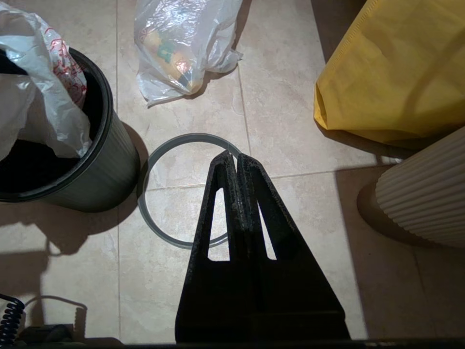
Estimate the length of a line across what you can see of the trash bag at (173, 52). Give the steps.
Actual span ≈ 22.5 cm
Endpoints: (139, 53), (237, 52)
Span in the image = √((237 − 139)² + (53 − 52)²) = 98 px
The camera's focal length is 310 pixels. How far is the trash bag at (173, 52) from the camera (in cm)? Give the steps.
Depth = focal length × actual span ÷ span in the image = 310 × 22.5 ÷ 98 = 71.2 cm
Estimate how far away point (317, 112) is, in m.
0.696
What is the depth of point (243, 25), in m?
0.779
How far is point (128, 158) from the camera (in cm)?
60.6
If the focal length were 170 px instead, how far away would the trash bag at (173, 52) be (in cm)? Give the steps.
Depth = focal length × actual span ÷ span in the image = 170 × 22.5 ÷ 98 = 39.0 cm
